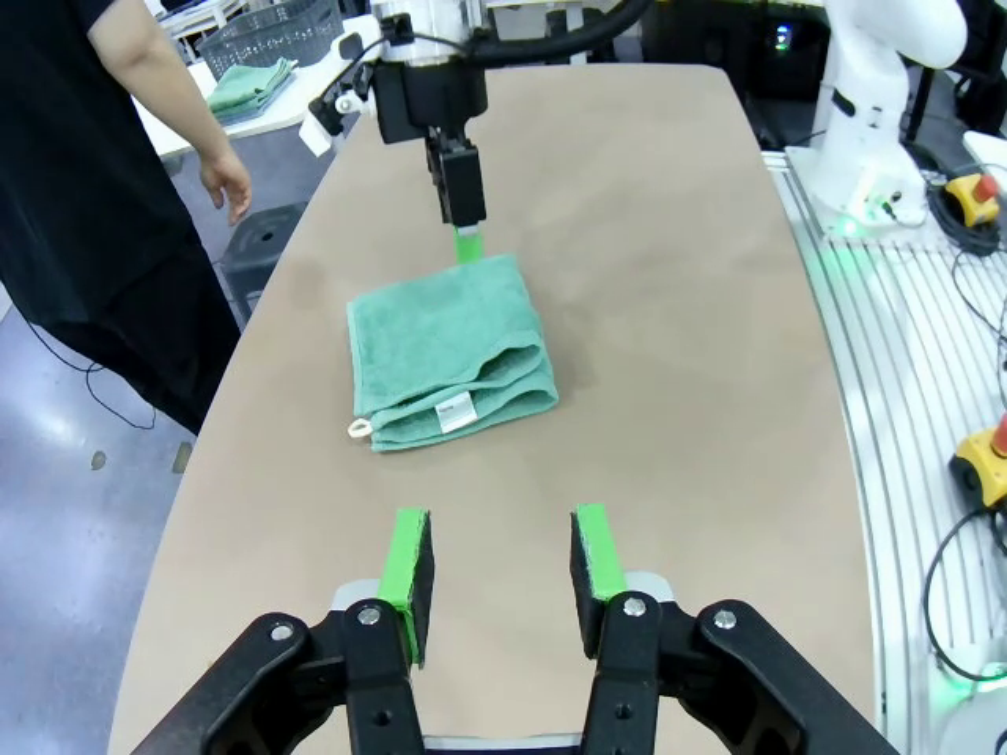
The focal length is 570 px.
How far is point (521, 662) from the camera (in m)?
0.362
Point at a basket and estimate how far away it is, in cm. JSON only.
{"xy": [295, 30], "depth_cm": 99.4}
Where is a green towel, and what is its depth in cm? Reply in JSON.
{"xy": [449, 338], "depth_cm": 51.3}
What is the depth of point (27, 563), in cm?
146.5
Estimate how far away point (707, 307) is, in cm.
51.5
